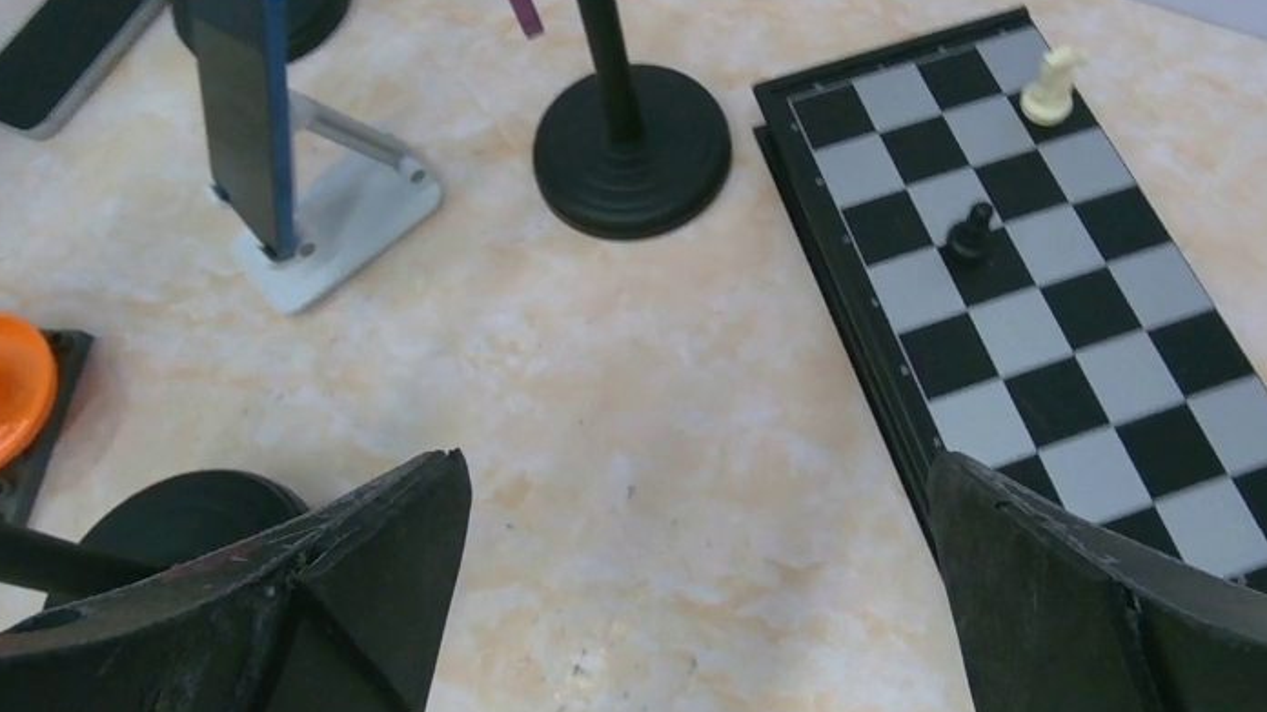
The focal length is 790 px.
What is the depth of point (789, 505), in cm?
37.3
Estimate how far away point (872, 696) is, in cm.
34.0
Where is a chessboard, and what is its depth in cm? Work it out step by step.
Pixel: (1049, 357)
Edges: (885, 439), (1182, 251)
Size in pixels = sqrt((1182 - 885)^2 + (439 - 251)^2) = 352 px
True size ≈ 16.5 cm
Distance = focal length * true size / size in pixels = 790 * 16.5 / 352 = 37.0 cm
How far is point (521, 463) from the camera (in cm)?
38.8
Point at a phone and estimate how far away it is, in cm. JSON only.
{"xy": [40, 79], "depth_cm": 48.9}
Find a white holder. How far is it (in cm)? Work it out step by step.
Pixel: (374, 197)
Edges: (291, 313), (374, 130)
Size in pixels = sqrt((374 - 291)^2 + (313 - 130)^2) = 201 px
True size ≈ 10.7 cm
Distance = focal length * true size / size in pixels = 790 * 10.7 / 201 = 42.1 cm
